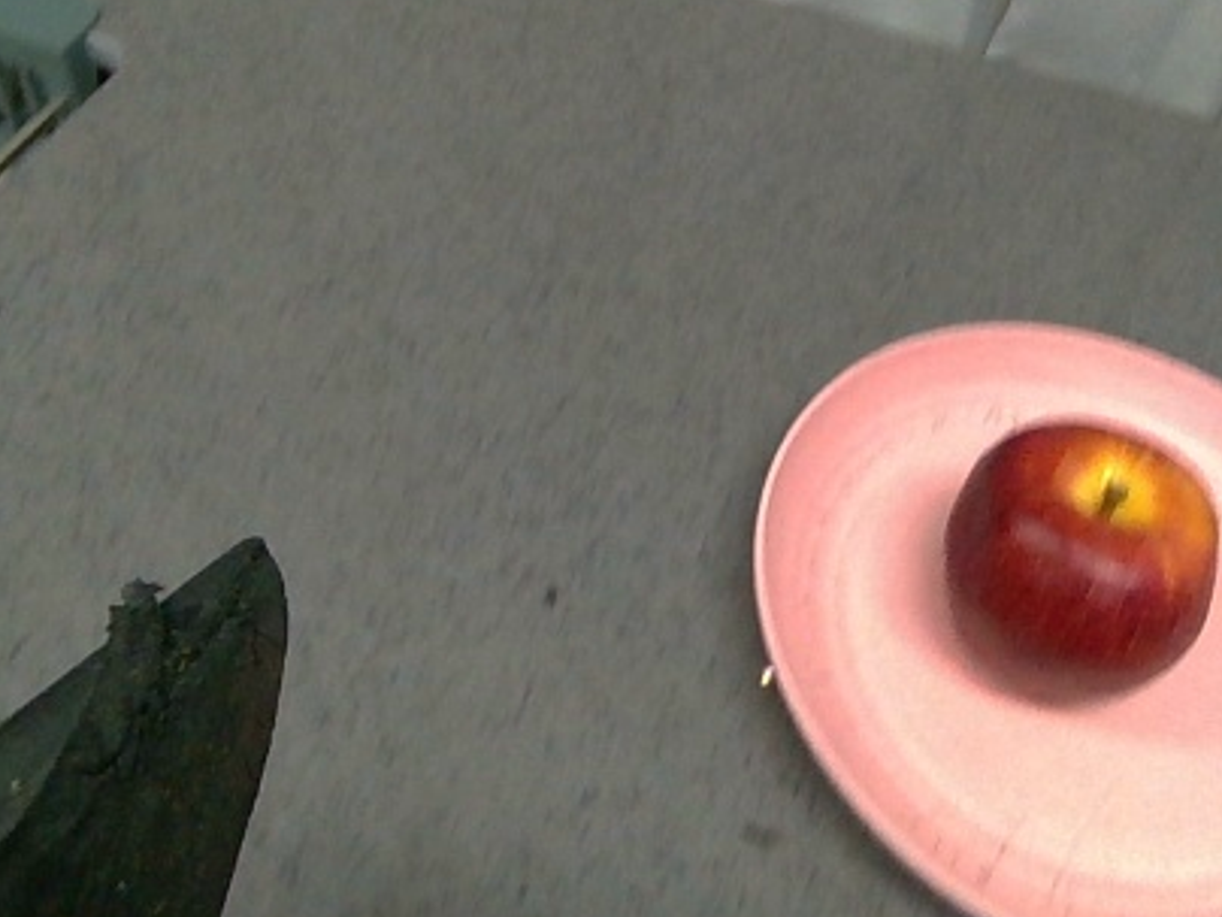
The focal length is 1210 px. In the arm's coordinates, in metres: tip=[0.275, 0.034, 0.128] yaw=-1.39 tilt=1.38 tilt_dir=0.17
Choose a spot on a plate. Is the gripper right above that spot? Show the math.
Plate: pixel (1144, 836)
Spot straight below the gripper: below the picture
Offset right in the picture ≈ 0.158 m
Offset up in the picture ≈ 0.106 m
Picture right, in the arm's axes = (cos(yaw), sin(yaw)) = (cos(-1.39), sin(-1.39)) = (0.180, -0.984)
Picture up, in the arm's axes = (-sin(yaw), cos(yaw)) = (0.984, 0.180)
Move = offset right × picture right + offset up × picture up = 0.158 × (0.180, -0.984) + 0.106 × (0.984, 0.180) = (0.133, -0.136) m
Goal = tip + move = (0.275, 0.034) + (0.133, -0.136) = (0.408, -0.102) m
Distance to move = √(0.133² + (-0.136)²) = 0.190 m
Lined up (within 0.02 m)? 0.190 ≥ 0.02, so no
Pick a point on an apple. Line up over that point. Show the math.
Apple: pixel (1078, 543)
Spot straight below the gripper: below the picture
Offset right in the picture ≈ 0.121 m
Offset up in the picture ≈ 0.149 m
Picture right, in the arm's axes = (cos(yaw), sin(yaw)) = (cos(-1.39), sin(-1.39)) = (0.180, -0.984)
Picture up, in the arm's axes = (-sin(yaw), cos(yaw)) = (0.984, 0.180)
Move = offset right × picture right + offset up × picture up = 0.121 × (0.180, -0.984) + 0.149 × (0.984, 0.180) = (0.168, -0.092) m
Goal = tip + move = (0.275, 0.034) + (0.168, -0.092) = (0.443, -0.058) m
Distance to move = √(0.168² + (-0.092)²) = 0.192 m
Lined up to begin with (within 0.02 m)? 0.192 ≥ 0.02, so no
